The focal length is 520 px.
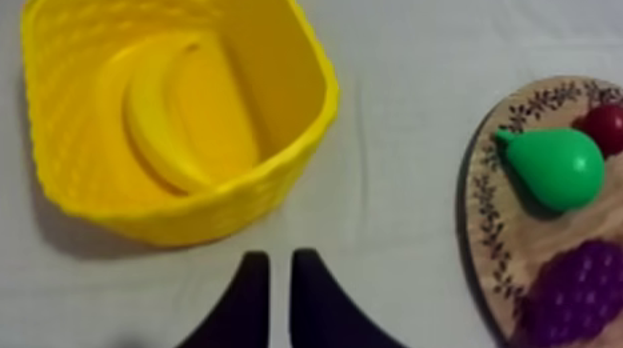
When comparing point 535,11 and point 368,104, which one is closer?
point 368,104

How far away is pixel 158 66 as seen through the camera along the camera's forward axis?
1.465ft

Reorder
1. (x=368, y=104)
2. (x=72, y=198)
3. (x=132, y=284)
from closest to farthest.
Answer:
1. (x=72, y=198)
2. (x=132, y=284)
3. (x=368, y=104)

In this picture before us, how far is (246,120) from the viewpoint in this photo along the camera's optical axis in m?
0.434

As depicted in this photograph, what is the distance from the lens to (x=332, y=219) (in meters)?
0.408

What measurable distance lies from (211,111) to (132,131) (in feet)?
0.230

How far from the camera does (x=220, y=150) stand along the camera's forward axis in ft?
1.374

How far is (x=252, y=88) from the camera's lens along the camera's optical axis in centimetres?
44.1

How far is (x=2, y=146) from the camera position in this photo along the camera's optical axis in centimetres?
41.4

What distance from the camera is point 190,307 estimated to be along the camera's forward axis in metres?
0.364

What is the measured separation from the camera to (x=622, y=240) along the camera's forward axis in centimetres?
41.3

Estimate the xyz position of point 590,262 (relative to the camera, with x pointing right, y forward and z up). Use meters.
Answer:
(0.214, 0.349, -0.066)

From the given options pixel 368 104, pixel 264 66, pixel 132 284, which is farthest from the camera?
pixel 368 104

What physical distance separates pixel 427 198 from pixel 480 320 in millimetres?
111

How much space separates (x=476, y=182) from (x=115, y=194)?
0.294 metres

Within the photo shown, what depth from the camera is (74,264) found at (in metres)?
0.370

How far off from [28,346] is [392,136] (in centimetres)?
34.9

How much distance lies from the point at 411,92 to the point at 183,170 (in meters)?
0.223

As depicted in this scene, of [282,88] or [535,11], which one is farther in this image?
[535,11]

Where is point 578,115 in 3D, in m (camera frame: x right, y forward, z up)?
(0.265, 0.459, 0.057)

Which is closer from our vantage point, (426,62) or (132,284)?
(132,284)

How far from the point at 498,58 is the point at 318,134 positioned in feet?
0.979

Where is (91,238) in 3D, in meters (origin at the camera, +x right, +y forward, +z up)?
(-0.174, 0.382, -0.051)
